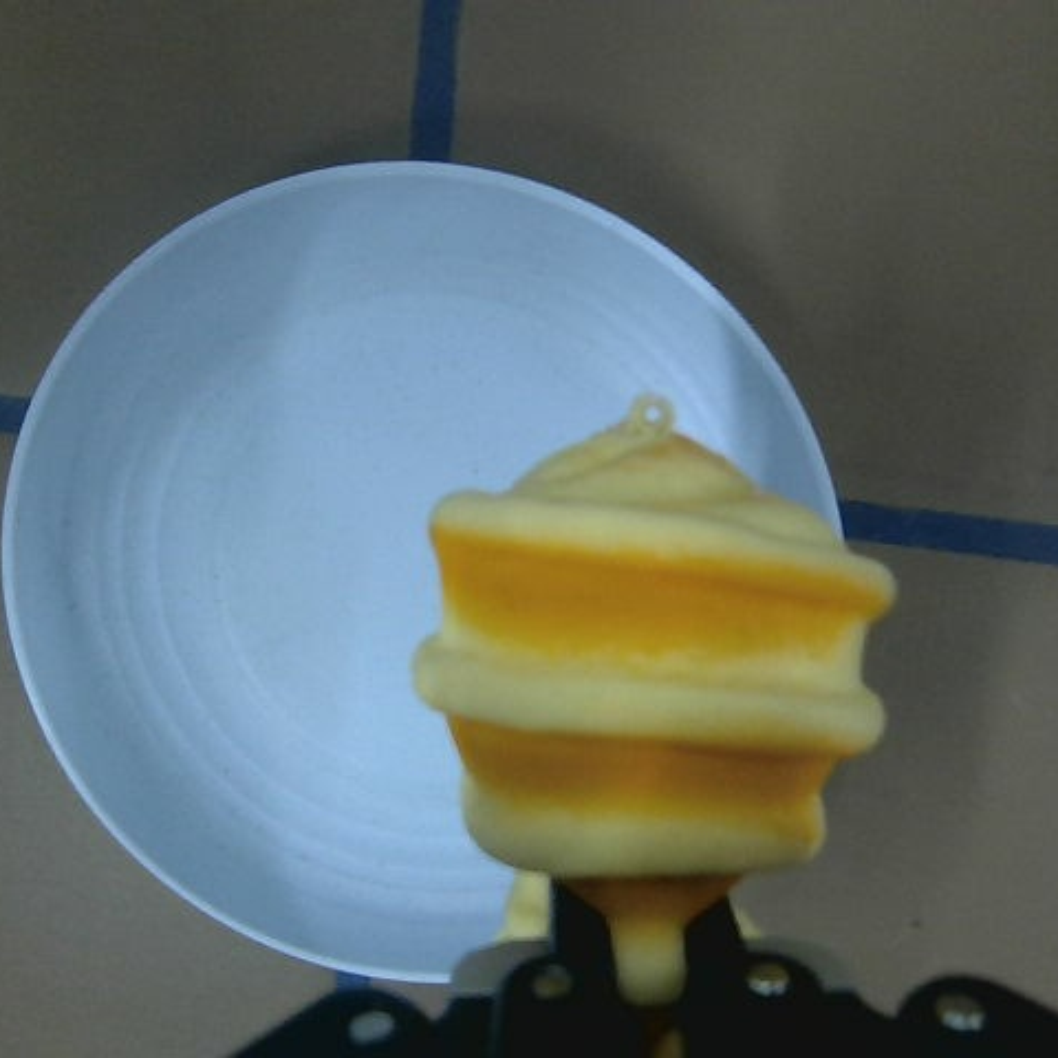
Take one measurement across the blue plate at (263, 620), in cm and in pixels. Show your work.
True size ≈ 19.4 cm
Edge pixels: (111, 833), (630, 225)
Size in the image = sqrt((630 - 111)^2 + (833 - 225)^2) = 799 px
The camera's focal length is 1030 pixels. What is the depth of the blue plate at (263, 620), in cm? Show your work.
Depth = focal length * true size / size in the image = 1030 * 19.4 / 799 = 25.0 cm
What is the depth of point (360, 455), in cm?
25.9
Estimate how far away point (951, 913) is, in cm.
27.9
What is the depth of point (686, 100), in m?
0.240
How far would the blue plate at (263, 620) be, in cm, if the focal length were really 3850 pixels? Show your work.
Depth = focal length * true size / size in the image = 3850 * 19.4 / 799 = 93.5 cm
